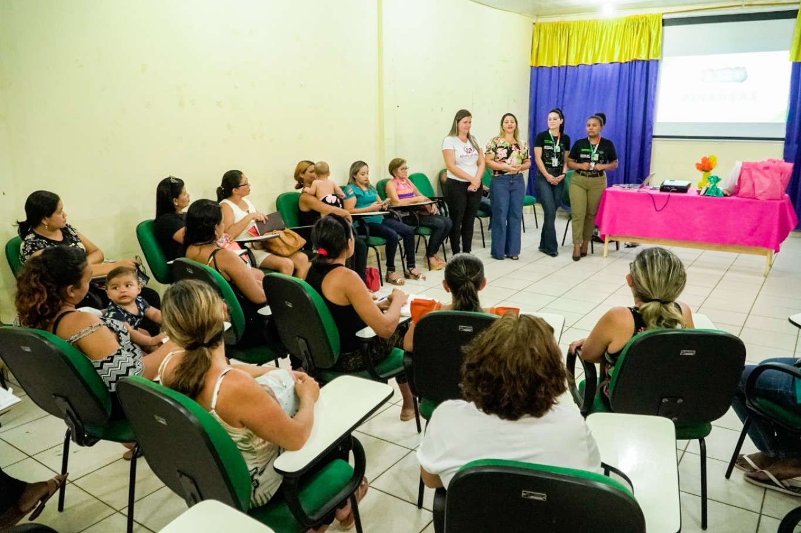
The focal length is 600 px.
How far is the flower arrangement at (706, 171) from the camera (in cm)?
559.0
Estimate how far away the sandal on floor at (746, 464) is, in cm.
241.2
